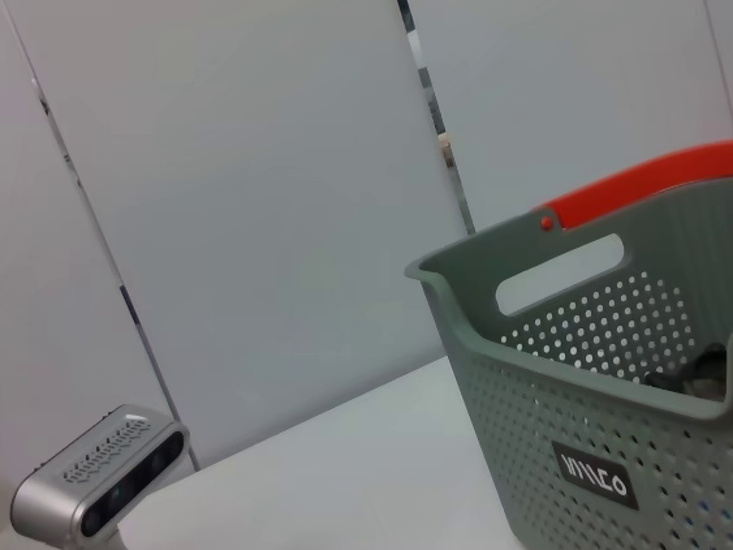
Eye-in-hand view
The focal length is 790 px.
(1) distance from the spot at pixel (193, 132) to the spot at pixel (439, 314)? I need it in metres. Round it.
Solution: Estimated: 0.47m.
(2) camera to the spot at pixel (193, 132) distance pls
I need it in metres. Round it.
Solution: Approximately 0.83m.
(3) Depth to the spot at pixel (534, 541), please. I need it in metres. Round it.
Solution: 0.47m or so.
